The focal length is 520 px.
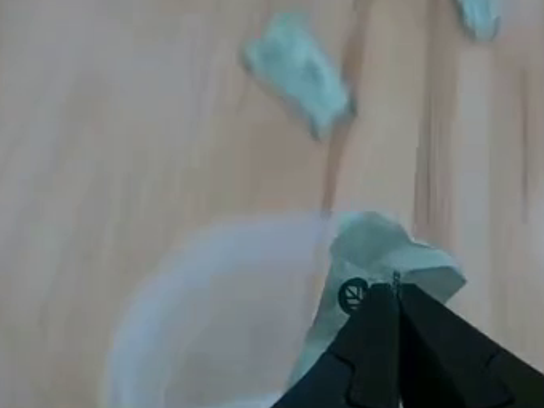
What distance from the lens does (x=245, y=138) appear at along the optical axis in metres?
0.230

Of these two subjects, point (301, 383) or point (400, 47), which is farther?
point (400, 47)

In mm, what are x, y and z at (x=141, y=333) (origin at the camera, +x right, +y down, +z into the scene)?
(-45, 46, 189)

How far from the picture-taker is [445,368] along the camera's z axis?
6.7 cm

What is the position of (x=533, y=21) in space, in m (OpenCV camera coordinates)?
(0.177, -0.124, 0.332)

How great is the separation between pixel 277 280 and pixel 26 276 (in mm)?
88

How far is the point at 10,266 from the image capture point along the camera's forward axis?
18.4 cm

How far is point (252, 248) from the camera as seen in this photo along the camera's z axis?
0.696ft

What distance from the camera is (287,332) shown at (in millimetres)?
204

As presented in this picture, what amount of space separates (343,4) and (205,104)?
106 millimetres

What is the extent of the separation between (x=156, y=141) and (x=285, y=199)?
0.189ft

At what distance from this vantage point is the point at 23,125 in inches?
7.97

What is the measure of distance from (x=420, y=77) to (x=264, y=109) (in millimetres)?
97

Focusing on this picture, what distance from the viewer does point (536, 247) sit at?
26.1cm

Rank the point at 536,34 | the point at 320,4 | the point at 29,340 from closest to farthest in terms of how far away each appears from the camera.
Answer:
the point at 29,340 → the point at 320,4 → the point at 536,34

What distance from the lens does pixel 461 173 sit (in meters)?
0.262

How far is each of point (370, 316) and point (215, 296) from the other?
12.1 cm

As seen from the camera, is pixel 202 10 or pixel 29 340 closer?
pixel 29 340

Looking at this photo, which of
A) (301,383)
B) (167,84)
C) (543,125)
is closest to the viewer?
(301,383)

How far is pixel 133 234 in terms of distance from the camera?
20.0 centimetres

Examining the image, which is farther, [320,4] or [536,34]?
[536,34]

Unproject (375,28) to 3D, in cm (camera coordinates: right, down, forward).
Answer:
(5.7, -9.6, 28.0)
